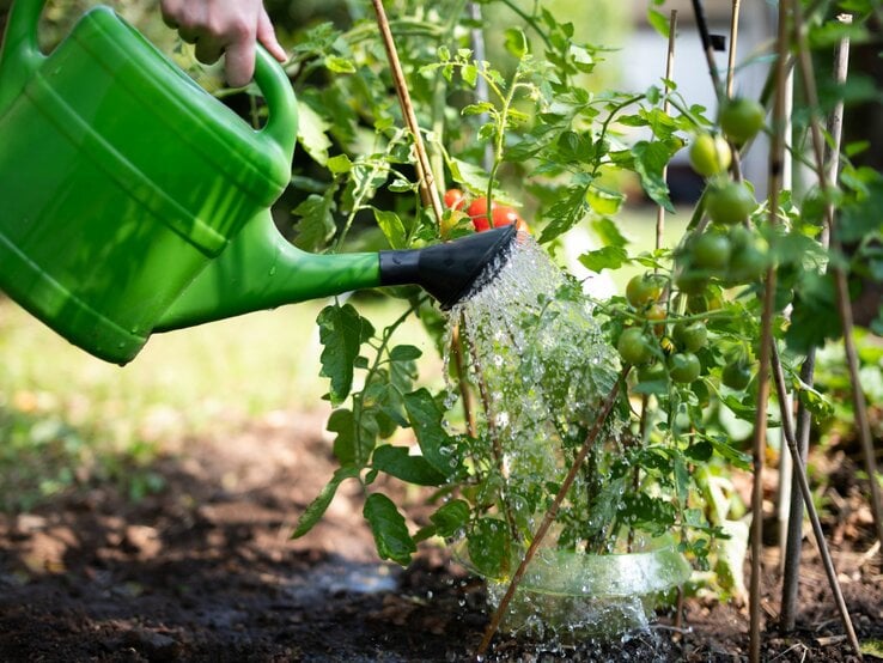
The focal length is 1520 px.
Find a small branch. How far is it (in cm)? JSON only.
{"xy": [809, 504], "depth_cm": 139.2}
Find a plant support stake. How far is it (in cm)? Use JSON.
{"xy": [549, 516], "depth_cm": 133.9}
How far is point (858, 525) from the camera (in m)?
1.883
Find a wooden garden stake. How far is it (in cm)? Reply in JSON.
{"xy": [808, 373], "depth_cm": 146.1}
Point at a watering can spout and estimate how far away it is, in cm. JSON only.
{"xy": [326, 277], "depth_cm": 132.5}
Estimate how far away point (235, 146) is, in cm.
127.3
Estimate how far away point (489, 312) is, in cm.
138.2
